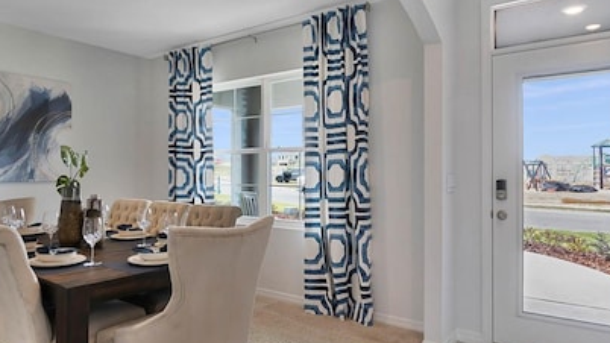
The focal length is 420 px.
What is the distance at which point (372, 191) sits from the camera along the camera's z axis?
3.32m

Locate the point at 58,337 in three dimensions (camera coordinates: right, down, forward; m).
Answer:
(-0.95, 0.64, 1.65)

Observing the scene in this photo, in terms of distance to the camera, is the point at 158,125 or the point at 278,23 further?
the point at 158,125

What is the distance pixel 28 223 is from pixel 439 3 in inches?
133

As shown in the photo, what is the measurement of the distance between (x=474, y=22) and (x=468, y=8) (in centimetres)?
11

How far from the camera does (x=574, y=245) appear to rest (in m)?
2.52

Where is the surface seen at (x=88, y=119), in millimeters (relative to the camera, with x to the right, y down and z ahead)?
(-2219, -538, 4405)

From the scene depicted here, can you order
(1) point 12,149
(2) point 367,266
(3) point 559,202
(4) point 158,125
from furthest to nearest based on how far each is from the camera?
(4) point 158,125 → (1) point 12,149 → (2) point 367,266 → (3) point 559,202

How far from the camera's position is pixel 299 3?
11.0ft

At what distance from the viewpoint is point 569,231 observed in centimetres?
253

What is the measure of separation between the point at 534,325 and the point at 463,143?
124cm

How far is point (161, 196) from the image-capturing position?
4765 millimetres

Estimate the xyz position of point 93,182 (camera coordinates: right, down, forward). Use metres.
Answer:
(-2.19, 0.12, 4.42)

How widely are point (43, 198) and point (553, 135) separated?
4.28m

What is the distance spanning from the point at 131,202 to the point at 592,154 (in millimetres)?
3286

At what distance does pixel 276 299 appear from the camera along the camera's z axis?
12.6 ft

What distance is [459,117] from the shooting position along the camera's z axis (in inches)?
113

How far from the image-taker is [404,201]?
10.4ft

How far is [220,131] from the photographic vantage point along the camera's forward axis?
14.6 feet

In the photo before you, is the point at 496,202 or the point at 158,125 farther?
the point at 158,125

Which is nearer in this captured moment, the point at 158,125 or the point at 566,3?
the point at 566,3

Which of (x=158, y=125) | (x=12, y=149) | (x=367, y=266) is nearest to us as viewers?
(x=367, y=266)

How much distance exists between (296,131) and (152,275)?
7.19 ft
